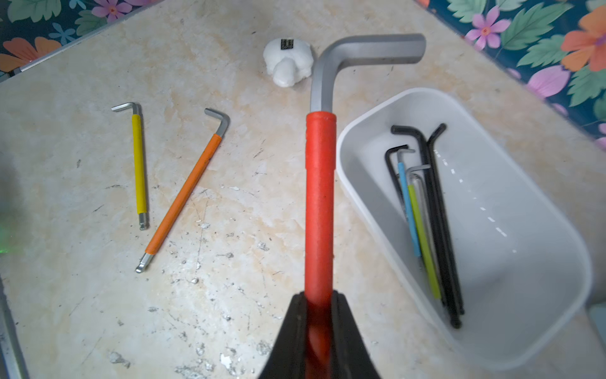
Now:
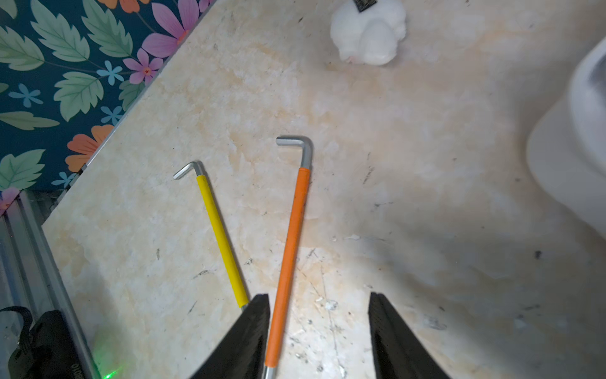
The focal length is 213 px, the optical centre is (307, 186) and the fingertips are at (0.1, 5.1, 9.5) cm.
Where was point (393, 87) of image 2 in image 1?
[294, 104]
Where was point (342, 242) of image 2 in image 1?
[227, 189]
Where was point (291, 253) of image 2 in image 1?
[188, 188]
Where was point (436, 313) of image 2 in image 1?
[266, 241]
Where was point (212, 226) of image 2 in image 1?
[134, 155]
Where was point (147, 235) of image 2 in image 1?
[72, 146]
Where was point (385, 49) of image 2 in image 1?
[285, 79]
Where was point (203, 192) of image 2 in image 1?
[134, 128]
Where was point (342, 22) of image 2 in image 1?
[270, 50]
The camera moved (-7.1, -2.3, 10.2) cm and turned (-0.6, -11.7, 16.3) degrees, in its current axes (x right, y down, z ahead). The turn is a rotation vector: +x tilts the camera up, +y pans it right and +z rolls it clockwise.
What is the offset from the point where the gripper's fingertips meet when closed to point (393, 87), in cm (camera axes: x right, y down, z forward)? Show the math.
Same point in image 1: (294, 104)
Lens distortion: small
Corrected for the turn = (294, 104) rotated by (0.6, 11.7, -16.3) degrees = (314, 102)
Parallax in x = 314 - 393 = -79 px
Pixels from centre = 314 - 307 = 7 px
Depth = (focal length × move right - pixels from centre × move ahead) / parallax = (213 × (-7.1) - 7 × 10.2) / (-79) = (-1512.3 - 71.4) / (-79) = -1583.7 / (-79) = 20.0 cm
Right of the camera ≈ 8.0 cm
Down from the camera ≈ -8.7 cm
Offset = (right, down, depth) - fingertips = (8.0, -8.7, 20.0) - (0.1, 5.1, 9.5) = (7.9, -13.8, 10.5) cm
If I closed now, would that point be between the fingertips? no
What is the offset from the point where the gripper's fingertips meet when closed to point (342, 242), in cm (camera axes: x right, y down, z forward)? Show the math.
Same point in image 1: (227, 189)
Lens distortion: small
Corrected for the turn = (227, 189) rotated by (0.6, 11.7, -16.3) degrees = (277, 202)
Parallax in x = 277 - 342 = -65 px
Pixels from centre = 277 - 307 = -30 px
Depth = (focal length × move right - pixels from centre × move ahead) / parallax = (213 × (-7.1) - (-30) × 10.2) / (-65) = (-1512.3 - (-306)) / (-65) = -1206.3 / (-65) = 18.6 cm
Right of the camera ≈ 3.1 cm
Down from the camera ≈ 4.5 cm
Offset = (right, down, depth) - fingertips = (3.1, 4.5, 18.6) - (0.1, 5.1, 9.5) = (3.0, -0.6, 9.1) cm
If I closed now, would that point be between the fingertips? no
